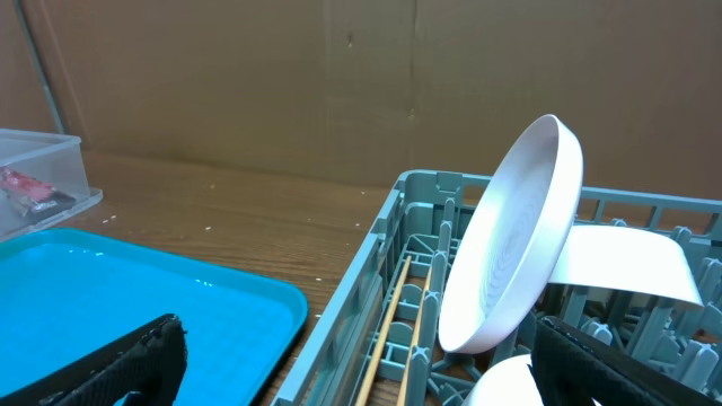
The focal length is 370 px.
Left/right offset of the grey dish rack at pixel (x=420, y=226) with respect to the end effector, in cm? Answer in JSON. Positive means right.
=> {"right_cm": 7.5}
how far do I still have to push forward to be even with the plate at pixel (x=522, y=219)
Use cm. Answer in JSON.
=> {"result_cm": 18.7}
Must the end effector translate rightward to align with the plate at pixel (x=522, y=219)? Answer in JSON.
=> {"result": true}
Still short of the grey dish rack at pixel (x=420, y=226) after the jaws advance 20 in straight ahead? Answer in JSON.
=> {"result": false}
